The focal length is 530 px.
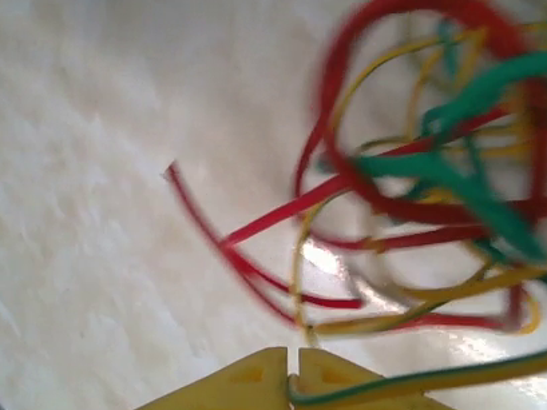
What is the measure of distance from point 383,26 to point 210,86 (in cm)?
6.4

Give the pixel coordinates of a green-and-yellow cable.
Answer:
[506,366]

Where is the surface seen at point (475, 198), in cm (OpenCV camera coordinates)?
(3.5, -0.1, 9.0)

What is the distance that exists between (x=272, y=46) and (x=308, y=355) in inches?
4.09

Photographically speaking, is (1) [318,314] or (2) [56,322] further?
(2) [56,322]

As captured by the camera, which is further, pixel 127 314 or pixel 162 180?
pixel 127 314

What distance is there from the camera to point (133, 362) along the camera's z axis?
224 millimetres

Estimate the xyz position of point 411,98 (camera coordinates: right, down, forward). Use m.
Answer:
(0.037, -0.029, 0.138)

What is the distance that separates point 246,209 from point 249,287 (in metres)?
0.03

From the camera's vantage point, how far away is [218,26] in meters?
0.17

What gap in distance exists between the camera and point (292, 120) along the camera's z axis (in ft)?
0.53

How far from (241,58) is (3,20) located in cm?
13.9

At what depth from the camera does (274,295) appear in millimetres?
176

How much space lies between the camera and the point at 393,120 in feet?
0.47

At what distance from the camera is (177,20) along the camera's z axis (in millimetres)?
181

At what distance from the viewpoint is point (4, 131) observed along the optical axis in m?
0.25

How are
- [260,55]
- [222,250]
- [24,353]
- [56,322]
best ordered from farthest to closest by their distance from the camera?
1. [24,353]
2. [56,322]
3. [222,250]
4. [260,55]

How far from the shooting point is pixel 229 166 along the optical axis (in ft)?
0.58
